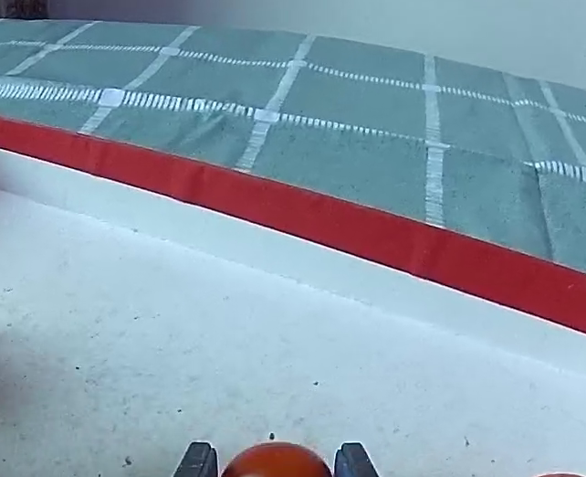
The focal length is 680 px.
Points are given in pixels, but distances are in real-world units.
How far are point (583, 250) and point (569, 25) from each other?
724 mm

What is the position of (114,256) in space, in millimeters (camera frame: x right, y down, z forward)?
(-67, 6, 251)

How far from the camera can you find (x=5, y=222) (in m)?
0.26

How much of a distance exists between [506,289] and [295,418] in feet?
0.27

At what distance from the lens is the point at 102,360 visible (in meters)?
0.20

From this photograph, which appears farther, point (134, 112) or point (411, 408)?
point (134, 112)

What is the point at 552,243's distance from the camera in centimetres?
29.2

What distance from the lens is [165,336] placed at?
8.55 inches

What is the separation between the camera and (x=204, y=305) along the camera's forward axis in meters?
0.23

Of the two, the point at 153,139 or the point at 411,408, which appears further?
the point at 153,139

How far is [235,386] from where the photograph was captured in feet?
0.66

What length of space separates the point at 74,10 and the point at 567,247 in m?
1.15

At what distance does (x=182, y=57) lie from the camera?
455 mm

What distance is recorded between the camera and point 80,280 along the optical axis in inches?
9.32

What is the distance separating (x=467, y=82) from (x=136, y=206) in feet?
0.96

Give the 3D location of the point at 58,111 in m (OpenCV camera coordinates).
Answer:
(-0.130, -0.073, 0.364)

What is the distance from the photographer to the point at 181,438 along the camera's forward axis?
18.4 cm

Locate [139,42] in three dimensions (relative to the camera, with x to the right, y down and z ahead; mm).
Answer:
(-110, -144, 475)

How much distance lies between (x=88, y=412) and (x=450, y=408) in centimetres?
10.8

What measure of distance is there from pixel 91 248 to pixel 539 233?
19.3 cm

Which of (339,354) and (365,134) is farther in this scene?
(365,134)
